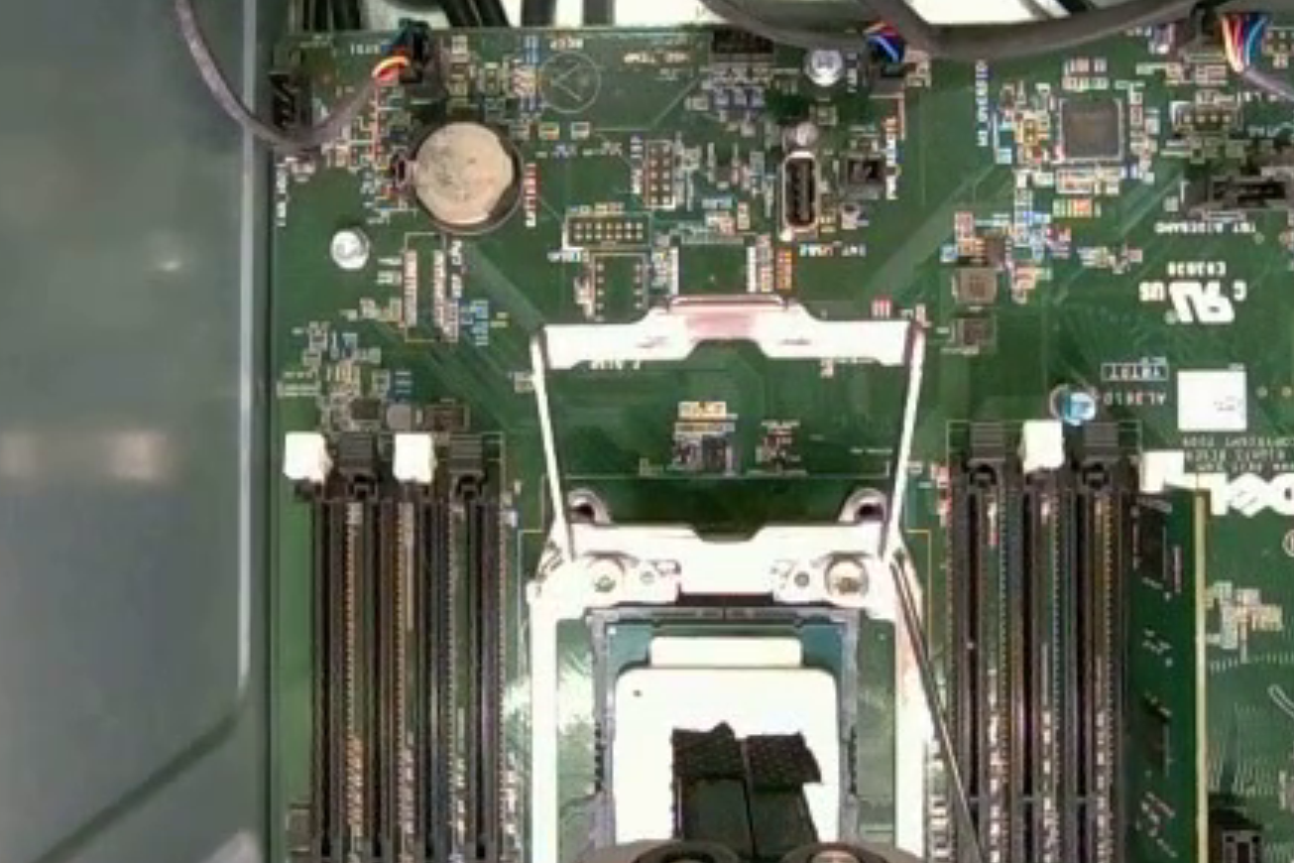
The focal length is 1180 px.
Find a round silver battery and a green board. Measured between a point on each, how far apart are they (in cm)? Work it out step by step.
Round silver battery: at (462, 174), depth ~ 22.8 cm
Green board: at (697, 188), depth ~ 23.2 cm
Difference across the image ~ 4.6 cm
Depth difference = 23.2 - 22.8 = 0.4 cm
Distance = sqrt(difference across the image**2 + depth difference**2) = sqrt(4.6**2 + 0.4**2) = 4.6 cm
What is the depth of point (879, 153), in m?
0.230
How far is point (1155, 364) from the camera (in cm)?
22.7
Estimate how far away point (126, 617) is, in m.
0.183
